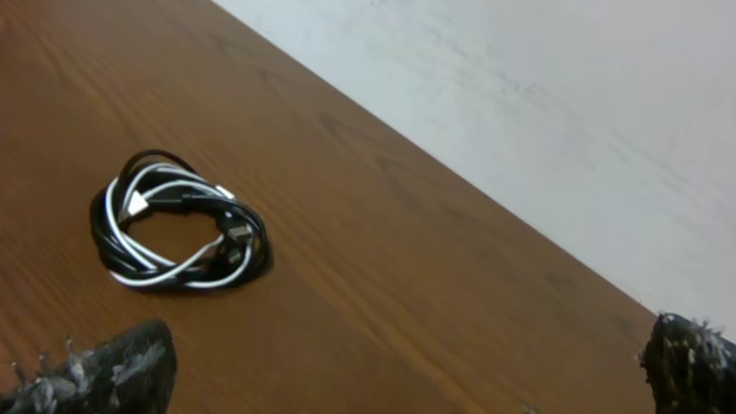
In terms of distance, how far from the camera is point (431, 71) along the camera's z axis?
0.611 m

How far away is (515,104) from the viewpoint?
0.571 metres

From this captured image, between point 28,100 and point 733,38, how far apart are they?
2.140ft

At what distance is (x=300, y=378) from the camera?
0.288 meters

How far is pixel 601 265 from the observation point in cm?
57.4

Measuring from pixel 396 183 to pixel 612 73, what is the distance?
0.276m

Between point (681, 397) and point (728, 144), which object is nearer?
point (681, 397)

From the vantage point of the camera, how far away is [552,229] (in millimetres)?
592

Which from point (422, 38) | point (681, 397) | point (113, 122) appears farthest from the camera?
point (422, 38)

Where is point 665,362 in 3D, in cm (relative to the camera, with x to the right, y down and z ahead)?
(5.6, 3.0, 8.5)

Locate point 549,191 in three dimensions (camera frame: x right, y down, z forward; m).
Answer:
(0.231, -0.019, 0.580)

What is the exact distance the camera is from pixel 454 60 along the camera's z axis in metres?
0.592

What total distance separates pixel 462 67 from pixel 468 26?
0.162 ft

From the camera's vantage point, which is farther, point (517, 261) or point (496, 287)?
point (517, 261)

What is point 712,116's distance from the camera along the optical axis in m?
0.476

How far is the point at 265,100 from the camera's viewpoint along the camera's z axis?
557 millimetres

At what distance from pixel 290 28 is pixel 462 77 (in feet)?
0.904

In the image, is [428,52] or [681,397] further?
[428,52]

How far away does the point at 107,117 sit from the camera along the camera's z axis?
41.0cm

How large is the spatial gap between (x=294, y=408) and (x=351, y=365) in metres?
0.051

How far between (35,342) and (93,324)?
0.026 metres

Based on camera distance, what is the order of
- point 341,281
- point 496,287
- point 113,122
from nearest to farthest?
point 341,281 < point 113,122 < point 496,287

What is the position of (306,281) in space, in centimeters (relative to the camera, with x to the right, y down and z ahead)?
(-4.5, 5.5, 35.4)
